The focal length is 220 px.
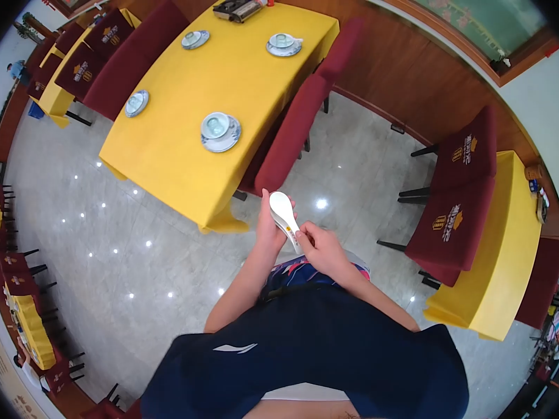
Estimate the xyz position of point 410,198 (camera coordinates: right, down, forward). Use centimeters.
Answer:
(105.2, -9.4, 149.8)

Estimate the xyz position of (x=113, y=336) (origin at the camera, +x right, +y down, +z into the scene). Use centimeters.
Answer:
(-178.6, 134.0, 146.3)

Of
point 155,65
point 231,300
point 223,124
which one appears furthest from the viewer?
point 155,65

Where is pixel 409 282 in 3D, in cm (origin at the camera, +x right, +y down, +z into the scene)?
(107.3, 59.8, 145.7)

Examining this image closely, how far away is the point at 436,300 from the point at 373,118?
145.2 centimetres

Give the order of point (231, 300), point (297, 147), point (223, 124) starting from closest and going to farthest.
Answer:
1. point (231, 300)
2. point (297, 147)
3. point (223, 124)

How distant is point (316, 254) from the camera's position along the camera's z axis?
39.9 cm

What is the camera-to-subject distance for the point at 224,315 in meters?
0.41

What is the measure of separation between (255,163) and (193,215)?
0.39 m

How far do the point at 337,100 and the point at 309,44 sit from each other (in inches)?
32.41

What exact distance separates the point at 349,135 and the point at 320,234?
1.35 m

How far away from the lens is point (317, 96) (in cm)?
60.0

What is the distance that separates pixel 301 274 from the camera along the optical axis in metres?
0.49

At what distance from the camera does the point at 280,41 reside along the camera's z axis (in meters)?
0.76

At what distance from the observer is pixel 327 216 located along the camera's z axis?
1.55 meters

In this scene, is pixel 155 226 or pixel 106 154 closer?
pixel 106 154

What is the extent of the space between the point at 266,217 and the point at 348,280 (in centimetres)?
21.4

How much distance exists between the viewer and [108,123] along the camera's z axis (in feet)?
5.21

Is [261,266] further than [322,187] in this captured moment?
No

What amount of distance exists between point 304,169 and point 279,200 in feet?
3.76

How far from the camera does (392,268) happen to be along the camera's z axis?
58.75 inches

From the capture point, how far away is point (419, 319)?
1.44 metres

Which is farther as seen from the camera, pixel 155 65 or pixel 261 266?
pixel 155 65
